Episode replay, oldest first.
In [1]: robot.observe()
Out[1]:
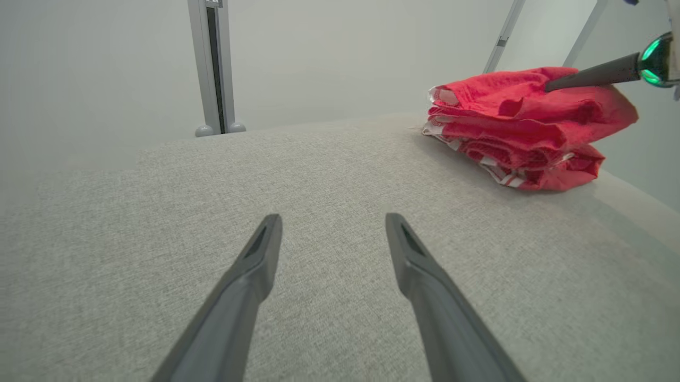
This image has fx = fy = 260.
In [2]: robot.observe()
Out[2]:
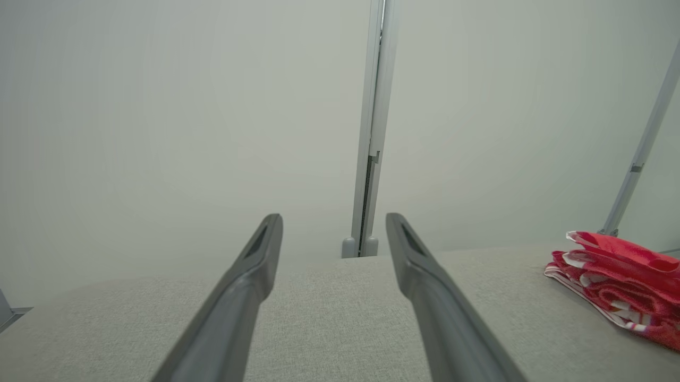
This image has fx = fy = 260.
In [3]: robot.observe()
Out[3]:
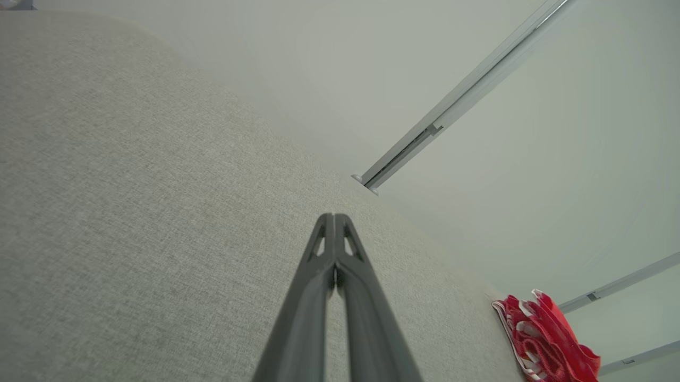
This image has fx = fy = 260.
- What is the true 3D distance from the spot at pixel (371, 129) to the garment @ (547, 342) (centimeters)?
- roughly 58.6cm
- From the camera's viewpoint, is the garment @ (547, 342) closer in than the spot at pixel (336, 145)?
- yep
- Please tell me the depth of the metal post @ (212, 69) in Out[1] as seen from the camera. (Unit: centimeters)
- 53.6cm.
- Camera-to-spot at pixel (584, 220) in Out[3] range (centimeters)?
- Roughly 83.2cm from the viewpoint.
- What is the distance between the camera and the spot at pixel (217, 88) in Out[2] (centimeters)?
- 57.8cm or so.
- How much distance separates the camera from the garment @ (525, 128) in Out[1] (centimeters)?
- Its depth is about 25.7cm.
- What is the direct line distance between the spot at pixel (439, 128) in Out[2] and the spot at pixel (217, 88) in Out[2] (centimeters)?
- 57.2cm or so.
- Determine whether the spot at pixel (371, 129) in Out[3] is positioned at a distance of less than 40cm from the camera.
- nope
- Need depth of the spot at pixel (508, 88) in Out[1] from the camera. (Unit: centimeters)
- I'd estimate 30.2cm.
